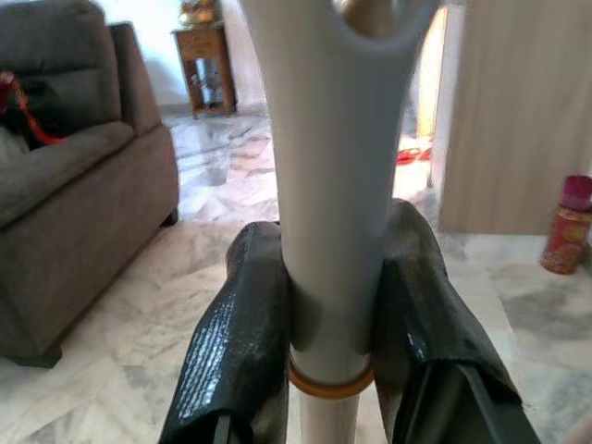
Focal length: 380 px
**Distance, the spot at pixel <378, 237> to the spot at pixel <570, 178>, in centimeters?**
about 125.1 centimeters

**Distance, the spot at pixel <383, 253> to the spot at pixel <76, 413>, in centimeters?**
about 113.8 centimeters

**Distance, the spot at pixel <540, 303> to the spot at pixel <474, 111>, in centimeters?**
about 59.7 centimeters

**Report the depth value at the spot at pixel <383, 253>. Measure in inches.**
about 3.0 inches

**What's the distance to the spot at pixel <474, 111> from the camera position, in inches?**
about 44.9 inches

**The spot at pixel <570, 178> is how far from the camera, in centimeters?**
about 105.4 centimeters

